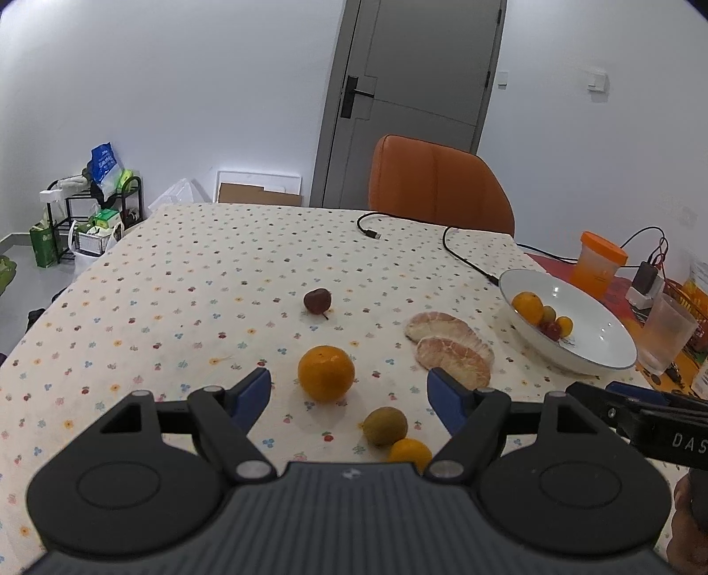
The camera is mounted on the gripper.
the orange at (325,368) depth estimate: 0.206 meters
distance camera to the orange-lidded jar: 0.442 meters
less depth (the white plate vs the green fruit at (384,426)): the green fruit
